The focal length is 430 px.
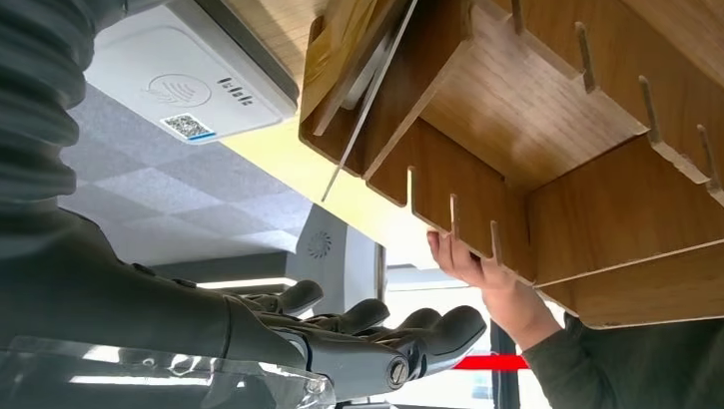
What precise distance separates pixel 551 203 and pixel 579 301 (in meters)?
0.053

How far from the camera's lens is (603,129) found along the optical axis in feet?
0.590

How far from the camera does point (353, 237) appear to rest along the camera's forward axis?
4.457ft

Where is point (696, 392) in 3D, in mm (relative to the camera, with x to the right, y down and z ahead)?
(508, 286, 635)

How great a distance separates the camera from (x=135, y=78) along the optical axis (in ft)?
0.697

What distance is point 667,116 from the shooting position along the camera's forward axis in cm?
12.4

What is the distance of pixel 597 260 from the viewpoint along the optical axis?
0.587 feet

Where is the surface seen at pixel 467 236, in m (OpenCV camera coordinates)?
(0.051, 0.016, 0.205)

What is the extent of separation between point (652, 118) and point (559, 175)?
0.301ft

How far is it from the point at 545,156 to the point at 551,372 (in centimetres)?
64.7

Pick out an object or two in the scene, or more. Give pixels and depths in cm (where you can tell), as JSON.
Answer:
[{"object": "tray", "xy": [582, 170], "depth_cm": 19.9}, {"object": "white card reader", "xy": [183, 79], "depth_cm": 21.3}, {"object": "thin pale card", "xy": [374, 82]}]

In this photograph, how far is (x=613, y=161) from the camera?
18.5 cm

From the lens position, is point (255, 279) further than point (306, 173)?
Yes

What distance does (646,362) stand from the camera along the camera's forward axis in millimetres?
671

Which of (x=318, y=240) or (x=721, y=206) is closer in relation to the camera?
(x=721, y=206)

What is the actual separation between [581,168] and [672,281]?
61 mm

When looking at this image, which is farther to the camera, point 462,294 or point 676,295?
point 462,294

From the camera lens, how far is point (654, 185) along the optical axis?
0.164 m
